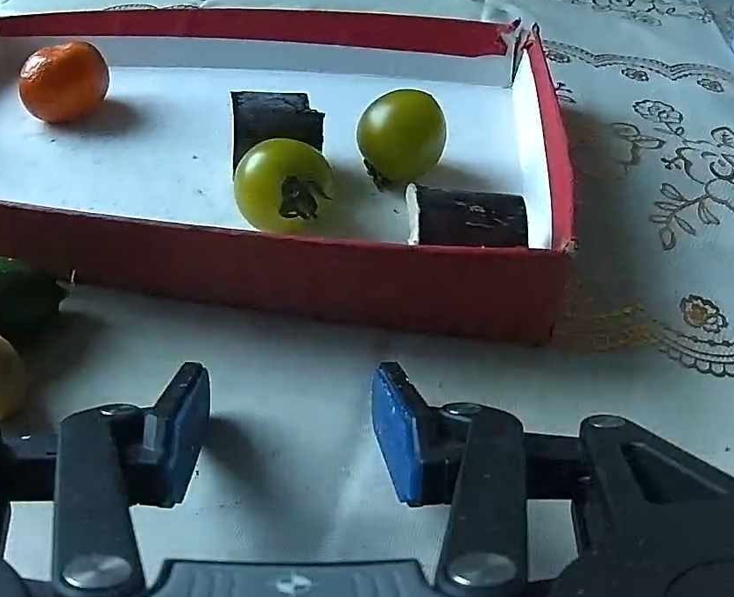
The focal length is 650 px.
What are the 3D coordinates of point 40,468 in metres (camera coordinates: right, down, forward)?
(-0.046, 0.026, 0.083)

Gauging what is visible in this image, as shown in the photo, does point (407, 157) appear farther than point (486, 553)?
Yes

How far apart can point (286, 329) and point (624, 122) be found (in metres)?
0.225

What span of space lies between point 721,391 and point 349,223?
0.463ft

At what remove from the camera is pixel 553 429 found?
0.565 feet

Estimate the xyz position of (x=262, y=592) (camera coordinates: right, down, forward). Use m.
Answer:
(-0.009, 0.028, 0.058)

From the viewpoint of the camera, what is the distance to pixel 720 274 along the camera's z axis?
22.6 centimetres

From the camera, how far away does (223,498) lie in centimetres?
15.1

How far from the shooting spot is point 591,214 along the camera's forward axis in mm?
252

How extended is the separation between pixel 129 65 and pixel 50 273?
7.62 inches

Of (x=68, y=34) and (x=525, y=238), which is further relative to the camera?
(x=68, y=34)

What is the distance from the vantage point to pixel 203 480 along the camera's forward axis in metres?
0.154

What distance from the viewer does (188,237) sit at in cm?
17.6

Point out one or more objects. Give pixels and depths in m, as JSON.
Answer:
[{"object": "red tray", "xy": [210, 257], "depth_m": 0.181}]

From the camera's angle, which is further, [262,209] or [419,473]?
[262,209]

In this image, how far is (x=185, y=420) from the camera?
10.7 centimetres

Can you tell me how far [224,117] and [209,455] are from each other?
0.611ft

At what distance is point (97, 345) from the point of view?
0.605ft
